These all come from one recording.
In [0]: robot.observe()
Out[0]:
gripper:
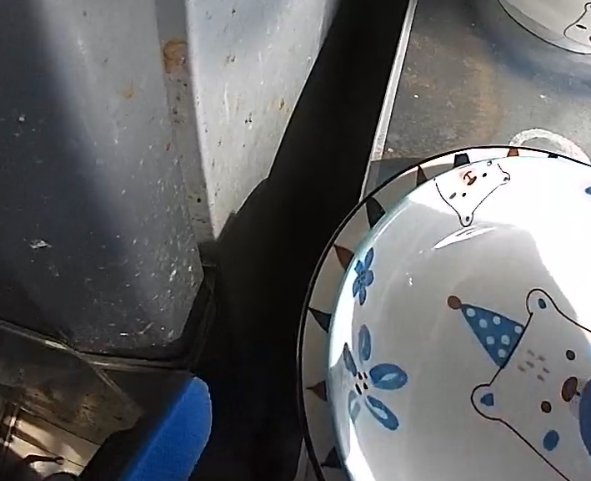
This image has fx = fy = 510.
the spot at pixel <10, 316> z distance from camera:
8.0 inches.
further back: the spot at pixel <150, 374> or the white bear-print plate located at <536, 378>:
The spot at pixel <150, 374>.
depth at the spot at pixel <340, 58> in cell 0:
14.9 inches.
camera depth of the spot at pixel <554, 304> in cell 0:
7.3 inches.
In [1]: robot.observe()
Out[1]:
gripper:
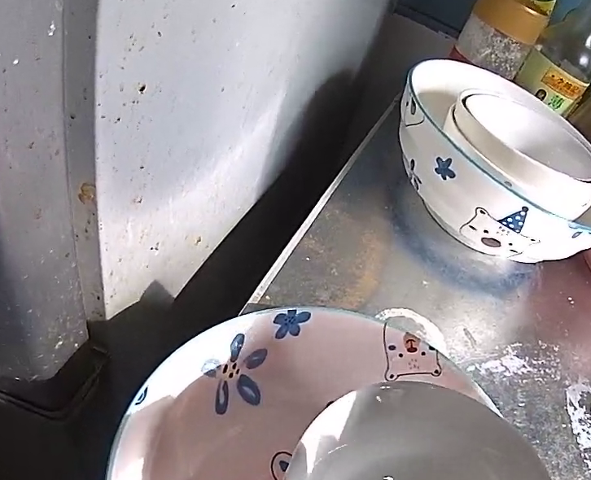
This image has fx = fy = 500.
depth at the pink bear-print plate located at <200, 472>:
7.2 inches.
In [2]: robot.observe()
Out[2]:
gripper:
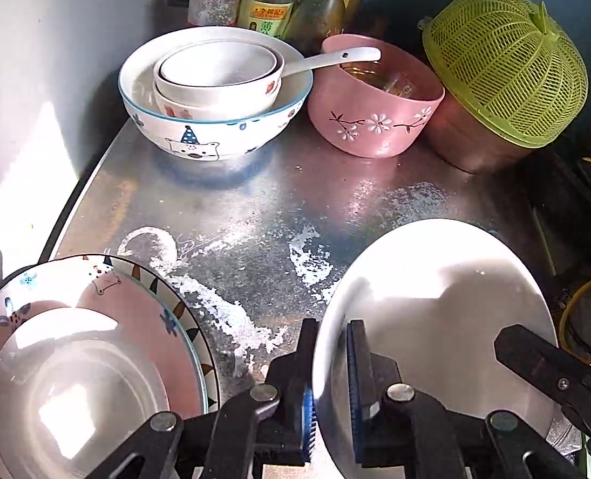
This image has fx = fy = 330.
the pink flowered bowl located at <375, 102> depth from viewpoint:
12.0 inches.
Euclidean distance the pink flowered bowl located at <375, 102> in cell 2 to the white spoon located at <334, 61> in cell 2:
2.4 inches.
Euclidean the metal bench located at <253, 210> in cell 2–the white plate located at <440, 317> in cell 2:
8.7 inches.
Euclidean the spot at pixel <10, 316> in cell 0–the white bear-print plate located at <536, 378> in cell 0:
8.7 inches.
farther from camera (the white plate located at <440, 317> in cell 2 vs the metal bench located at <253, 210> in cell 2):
The metal bench.
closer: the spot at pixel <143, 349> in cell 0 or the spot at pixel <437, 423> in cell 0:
The spot at pixel <437, 423> in cell 0.
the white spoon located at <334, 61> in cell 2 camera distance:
11.6 inches.
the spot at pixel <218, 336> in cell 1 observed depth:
8.0 inches.
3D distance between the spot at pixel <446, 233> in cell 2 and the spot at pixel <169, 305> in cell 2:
7.5 inches.
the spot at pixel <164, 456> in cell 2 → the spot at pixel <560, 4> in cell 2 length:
26.8 inches.
